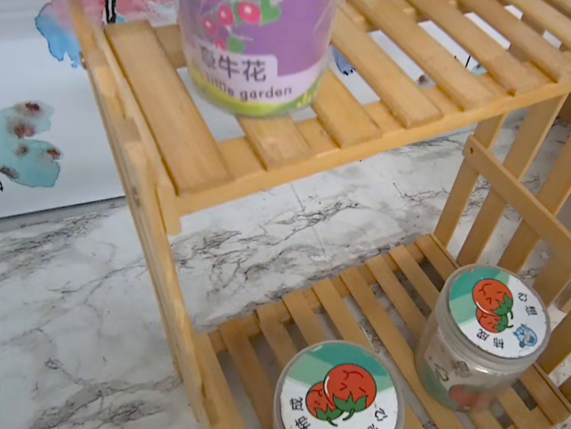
depth check: the surface at (476, 348) beyond the surface at (138, 73)? Yes or no?
Answer:
yes
Tell me if the surface at (63, 172) is nearer to the camera than 11 inches. Yes or no?
Answer:
no
The surface at (482, 400) — depth? [inches]
Answer:
13.7 inches, roughly.
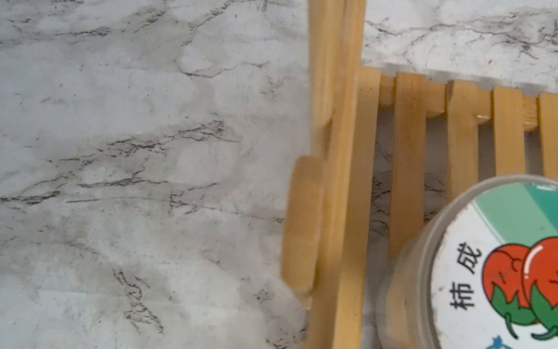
Tell me if the surface at (61, 7) is nearer to the camera than 5.3 inches. Yes or no?
Answer:
no
The surface at (141, 152) — depth? [inches]
Answer:
9.9 inches, roughly.
